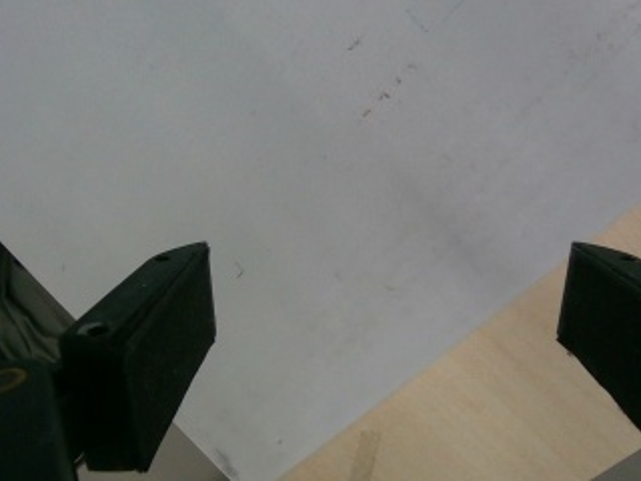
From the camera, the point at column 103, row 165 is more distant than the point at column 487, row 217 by 4 centimeters.
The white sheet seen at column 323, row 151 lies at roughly 22 centimeters from the camera.
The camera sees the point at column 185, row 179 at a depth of 24 centimeters.
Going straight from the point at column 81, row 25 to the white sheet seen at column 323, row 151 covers 14 centimeters.
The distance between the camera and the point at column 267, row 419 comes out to 25 centimeters.
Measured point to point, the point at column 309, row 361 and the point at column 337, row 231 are 7 centimeters apart.
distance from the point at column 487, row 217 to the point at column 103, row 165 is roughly 20 centimeters
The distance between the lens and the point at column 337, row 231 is 22 centimeters.
